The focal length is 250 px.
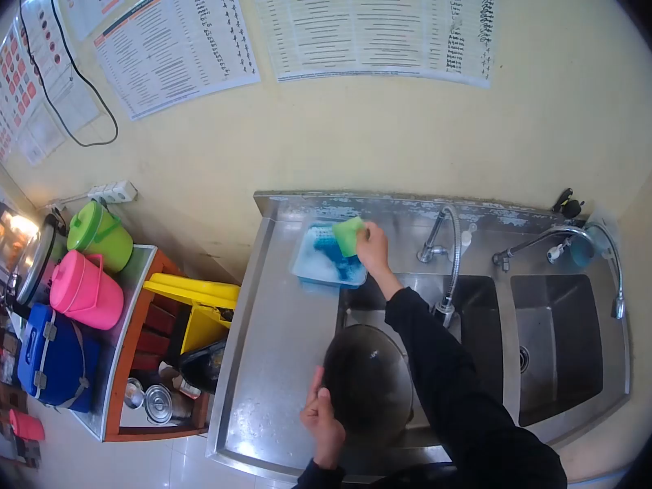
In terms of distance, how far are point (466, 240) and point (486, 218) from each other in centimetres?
29.5

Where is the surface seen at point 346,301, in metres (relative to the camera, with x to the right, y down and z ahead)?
(0.068, 0.191, 0.834)

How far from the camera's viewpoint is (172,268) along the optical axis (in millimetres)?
884

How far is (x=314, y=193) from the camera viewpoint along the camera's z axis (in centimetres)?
67.8

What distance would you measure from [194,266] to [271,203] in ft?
2.452

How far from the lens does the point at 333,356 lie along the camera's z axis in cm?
45.7

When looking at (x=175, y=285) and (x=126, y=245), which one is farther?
(x=126, y=245)

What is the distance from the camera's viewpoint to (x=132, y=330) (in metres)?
0.651

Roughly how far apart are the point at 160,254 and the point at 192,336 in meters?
0.370

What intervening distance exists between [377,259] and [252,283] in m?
0.365

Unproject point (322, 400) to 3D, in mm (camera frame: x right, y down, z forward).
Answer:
(-3, 250, 349)

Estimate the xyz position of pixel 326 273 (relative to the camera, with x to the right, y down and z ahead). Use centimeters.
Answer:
(0.2, 7.2, 62.0)

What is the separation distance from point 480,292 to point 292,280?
0.609 meters

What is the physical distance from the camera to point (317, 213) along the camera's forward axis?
73.8cm

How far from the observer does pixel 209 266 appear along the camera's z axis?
118.7 cm

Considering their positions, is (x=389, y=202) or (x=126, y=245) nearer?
(x=389, y=202)

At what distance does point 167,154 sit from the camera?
63.6 centimetres

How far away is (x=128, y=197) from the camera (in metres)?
0.711

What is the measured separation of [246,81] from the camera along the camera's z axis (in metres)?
0.424

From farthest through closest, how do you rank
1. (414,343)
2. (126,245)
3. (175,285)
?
1. (126,245)
2. (175,285)
3. (414,343)

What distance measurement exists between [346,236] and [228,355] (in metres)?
0.412

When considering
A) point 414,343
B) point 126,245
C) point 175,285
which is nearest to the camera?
point 414,343
